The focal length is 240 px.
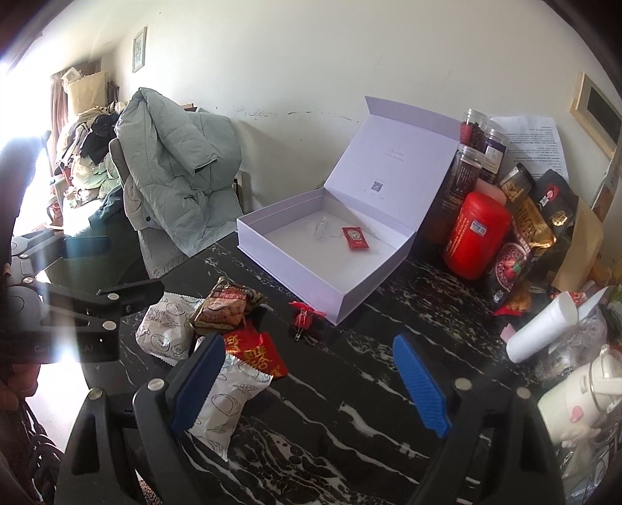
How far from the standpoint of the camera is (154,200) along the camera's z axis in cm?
62.0

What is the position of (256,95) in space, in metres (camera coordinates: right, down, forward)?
(-0.196, -0.651, 0.706)

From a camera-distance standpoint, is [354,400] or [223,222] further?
[223,222]

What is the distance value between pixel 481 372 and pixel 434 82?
0.623 m

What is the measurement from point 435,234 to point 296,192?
551 mm

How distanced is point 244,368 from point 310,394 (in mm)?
80

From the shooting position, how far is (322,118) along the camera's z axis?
63.4 cm

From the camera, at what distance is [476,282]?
1.304 feet

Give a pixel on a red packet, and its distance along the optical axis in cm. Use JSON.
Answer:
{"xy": [256, 354], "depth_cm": 23.0}

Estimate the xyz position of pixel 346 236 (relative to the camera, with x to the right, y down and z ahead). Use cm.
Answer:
(7.4, -6.3, 45.6)

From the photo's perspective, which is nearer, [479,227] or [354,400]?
[354,400]

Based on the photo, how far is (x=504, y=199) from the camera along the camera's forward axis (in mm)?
366

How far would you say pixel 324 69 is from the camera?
0.527 meters

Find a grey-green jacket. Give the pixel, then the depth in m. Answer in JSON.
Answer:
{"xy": [174, 175], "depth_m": 0.708}

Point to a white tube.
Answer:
(542, 326)

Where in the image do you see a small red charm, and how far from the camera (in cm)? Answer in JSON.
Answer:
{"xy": [304, 317], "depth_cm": 28.9}

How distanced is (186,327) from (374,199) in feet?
1.289

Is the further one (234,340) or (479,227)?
(479,227)

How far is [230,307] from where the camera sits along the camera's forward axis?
0.257m

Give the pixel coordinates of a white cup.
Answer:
(575,404)

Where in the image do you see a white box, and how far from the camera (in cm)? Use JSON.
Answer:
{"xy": [295, 268], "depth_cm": 31.6}

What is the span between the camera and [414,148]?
0.411m

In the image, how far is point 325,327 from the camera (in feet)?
1.007
